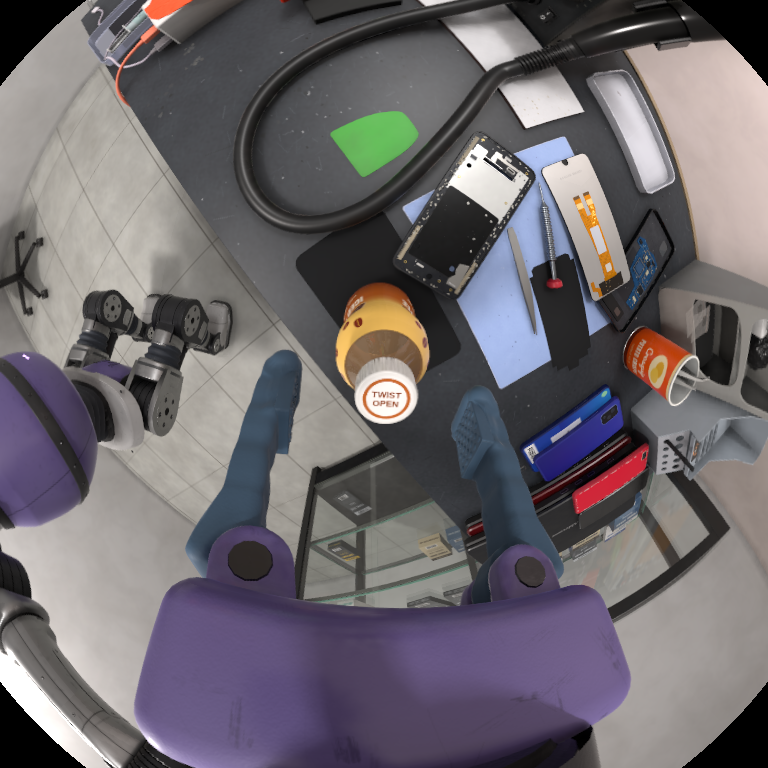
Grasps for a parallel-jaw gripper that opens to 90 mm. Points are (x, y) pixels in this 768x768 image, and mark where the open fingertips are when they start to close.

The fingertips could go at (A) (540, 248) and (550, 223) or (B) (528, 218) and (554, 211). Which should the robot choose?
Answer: B

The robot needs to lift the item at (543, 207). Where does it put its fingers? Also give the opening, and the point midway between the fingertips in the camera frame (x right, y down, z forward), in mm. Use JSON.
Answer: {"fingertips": [[533, 236], [557, 234]], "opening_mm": 30, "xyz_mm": [162, -149, 236]}

